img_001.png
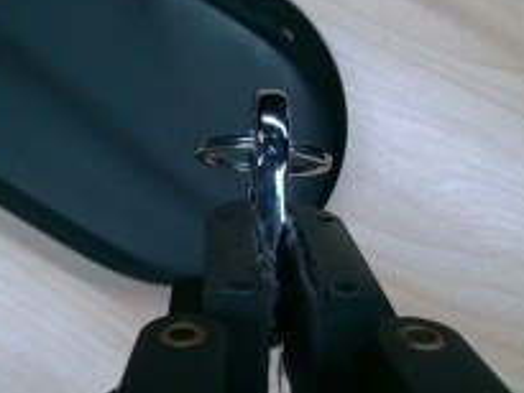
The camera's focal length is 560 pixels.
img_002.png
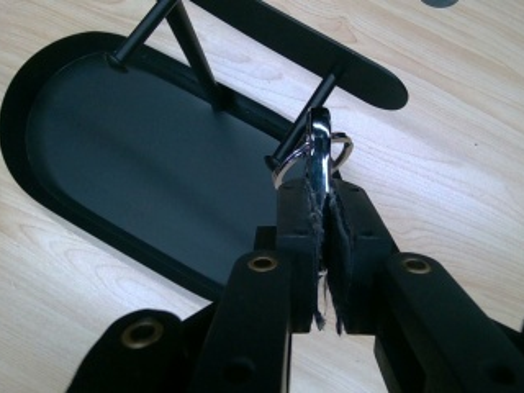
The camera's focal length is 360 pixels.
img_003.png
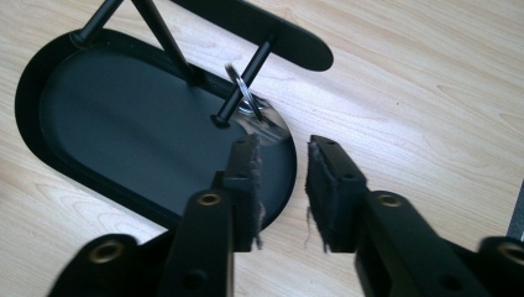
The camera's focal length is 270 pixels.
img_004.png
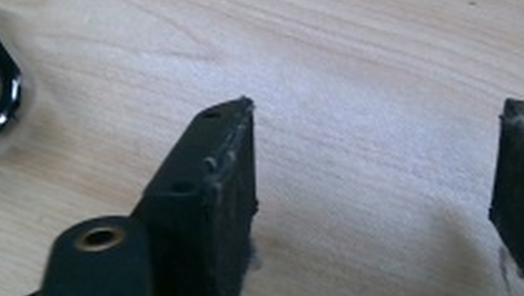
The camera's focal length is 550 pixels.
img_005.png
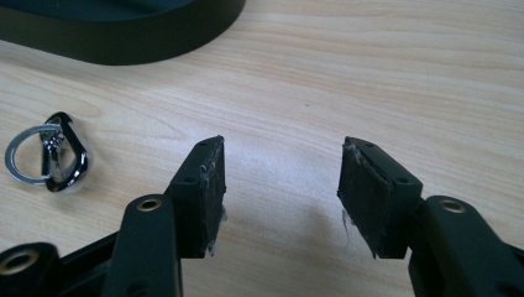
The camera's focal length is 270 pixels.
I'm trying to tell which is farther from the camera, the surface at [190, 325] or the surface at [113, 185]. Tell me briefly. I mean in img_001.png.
The surface at [113, 185].
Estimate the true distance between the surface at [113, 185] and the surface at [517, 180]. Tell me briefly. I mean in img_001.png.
About 0.209 m apart.
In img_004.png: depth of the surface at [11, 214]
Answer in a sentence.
It's about 0.123 m away.
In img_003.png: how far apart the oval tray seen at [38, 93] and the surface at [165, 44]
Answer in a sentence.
My estimate is 0.183 m.
